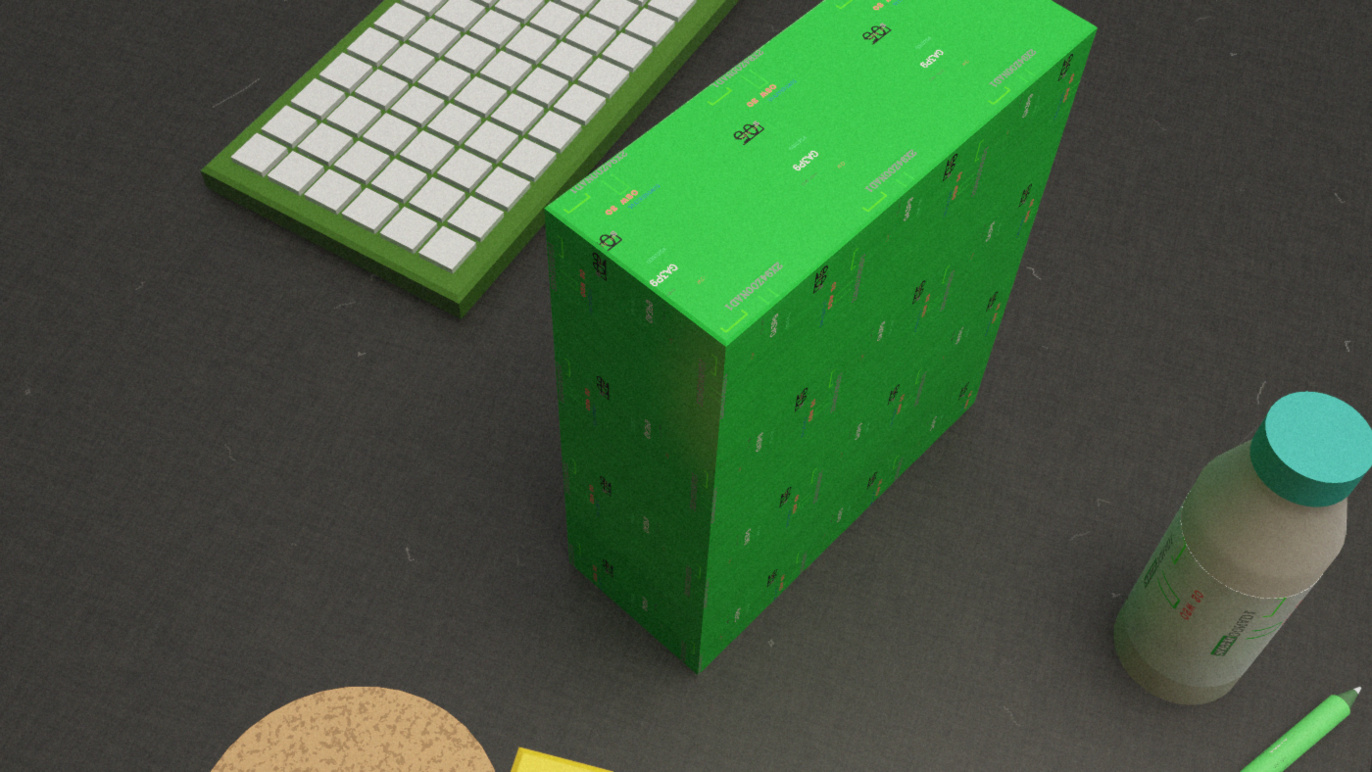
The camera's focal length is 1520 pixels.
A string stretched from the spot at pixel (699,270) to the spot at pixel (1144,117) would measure thirty-seven centimetres.
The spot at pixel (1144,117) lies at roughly sixty-eight centimetres from the camera.
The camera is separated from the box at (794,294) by thirty-seven centimetres.
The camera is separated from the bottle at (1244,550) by forty-four centimetres.
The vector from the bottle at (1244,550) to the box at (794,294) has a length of sixteen centimetres.
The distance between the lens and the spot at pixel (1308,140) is sixty-seven centimetres.
